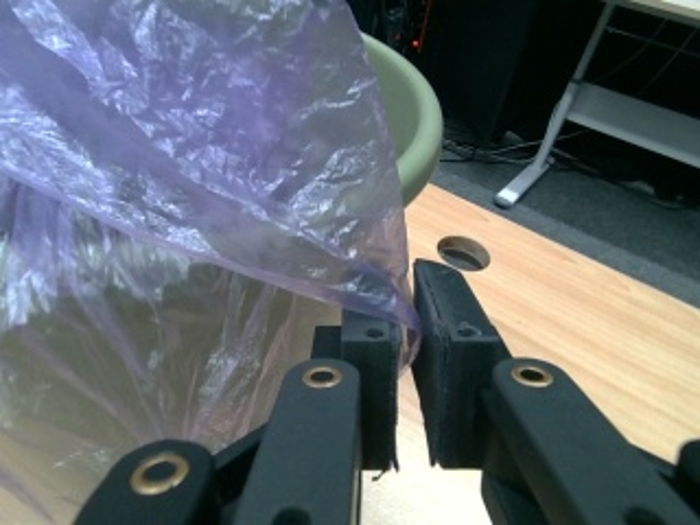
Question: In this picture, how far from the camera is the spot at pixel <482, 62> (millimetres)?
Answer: 1710 mm

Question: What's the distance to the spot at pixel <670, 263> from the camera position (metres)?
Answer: 1.596 m

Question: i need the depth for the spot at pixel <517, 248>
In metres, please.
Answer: 0.450 m

